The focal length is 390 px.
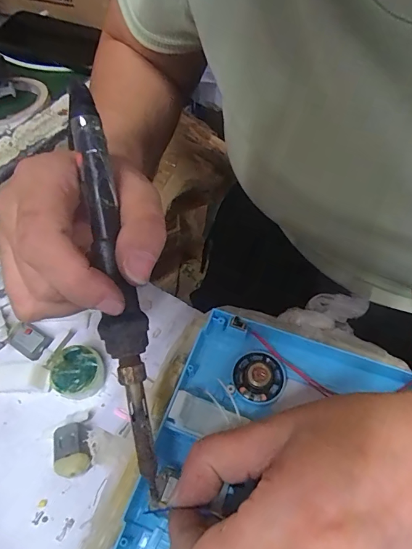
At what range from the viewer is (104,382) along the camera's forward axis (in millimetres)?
261

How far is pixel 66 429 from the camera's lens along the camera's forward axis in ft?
0.761

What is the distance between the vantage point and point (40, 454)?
0.778ft

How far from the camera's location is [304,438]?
0.472ft

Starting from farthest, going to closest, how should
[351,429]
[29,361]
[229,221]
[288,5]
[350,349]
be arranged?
[229,221], [29,361], [350,349], [288,5], [351,429]

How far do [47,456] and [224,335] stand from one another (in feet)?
0.431

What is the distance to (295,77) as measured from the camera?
20.2cm

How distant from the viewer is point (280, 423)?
6.42 inches

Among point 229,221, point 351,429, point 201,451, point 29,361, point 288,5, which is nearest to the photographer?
point 351,429

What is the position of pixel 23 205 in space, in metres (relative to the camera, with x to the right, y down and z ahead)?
(-0.075, -0.029, 0.159)

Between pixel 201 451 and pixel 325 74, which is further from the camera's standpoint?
pixel 325 74

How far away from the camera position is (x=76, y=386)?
24.6cm

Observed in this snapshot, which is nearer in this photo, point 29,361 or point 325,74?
point 325,74

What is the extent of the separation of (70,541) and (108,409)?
71 millimetres

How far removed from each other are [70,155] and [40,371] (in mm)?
149

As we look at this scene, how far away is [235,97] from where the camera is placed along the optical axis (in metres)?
0.244

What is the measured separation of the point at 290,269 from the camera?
38.2 cm

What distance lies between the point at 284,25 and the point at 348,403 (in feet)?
0.603

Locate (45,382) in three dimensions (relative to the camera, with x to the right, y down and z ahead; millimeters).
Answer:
(-107, 72, 257)

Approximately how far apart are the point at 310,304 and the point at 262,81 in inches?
5.54

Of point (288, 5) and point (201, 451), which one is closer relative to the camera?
point (201, 451)

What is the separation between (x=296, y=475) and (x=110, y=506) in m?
0.111

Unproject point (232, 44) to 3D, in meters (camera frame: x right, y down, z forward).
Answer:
(0.016, -0.137, 0.230)
